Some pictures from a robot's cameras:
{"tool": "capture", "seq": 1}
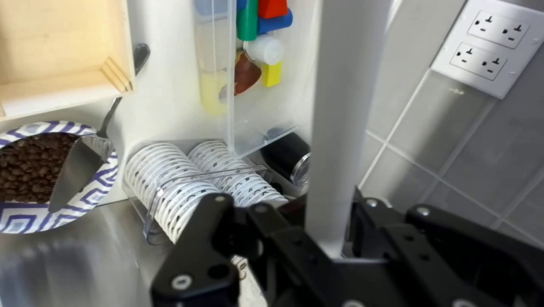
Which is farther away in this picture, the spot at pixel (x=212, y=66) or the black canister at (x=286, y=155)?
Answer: The black canister at (x=286, y=155)
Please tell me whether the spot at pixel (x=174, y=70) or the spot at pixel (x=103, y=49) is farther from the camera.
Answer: The spot at pixel (x=174, y=70)
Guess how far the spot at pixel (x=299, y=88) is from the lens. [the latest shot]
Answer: 25.1 inches
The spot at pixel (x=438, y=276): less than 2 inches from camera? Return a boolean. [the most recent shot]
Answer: False
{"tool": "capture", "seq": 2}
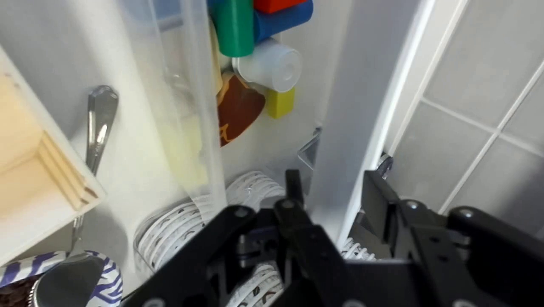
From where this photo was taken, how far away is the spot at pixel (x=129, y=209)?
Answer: 11.1 inches
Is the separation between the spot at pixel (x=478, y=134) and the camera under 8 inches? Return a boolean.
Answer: False
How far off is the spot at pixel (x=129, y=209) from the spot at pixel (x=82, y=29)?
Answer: 6.3 inches
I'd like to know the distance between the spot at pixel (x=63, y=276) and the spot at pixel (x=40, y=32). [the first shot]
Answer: 11.1 inches
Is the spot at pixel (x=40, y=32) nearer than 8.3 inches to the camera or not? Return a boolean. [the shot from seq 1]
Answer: False
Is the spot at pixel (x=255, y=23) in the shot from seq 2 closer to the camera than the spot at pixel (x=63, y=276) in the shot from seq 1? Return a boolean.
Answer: True
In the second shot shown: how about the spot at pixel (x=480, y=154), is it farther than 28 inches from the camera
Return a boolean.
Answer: False
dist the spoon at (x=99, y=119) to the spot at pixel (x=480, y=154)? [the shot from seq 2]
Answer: 17.0 inches
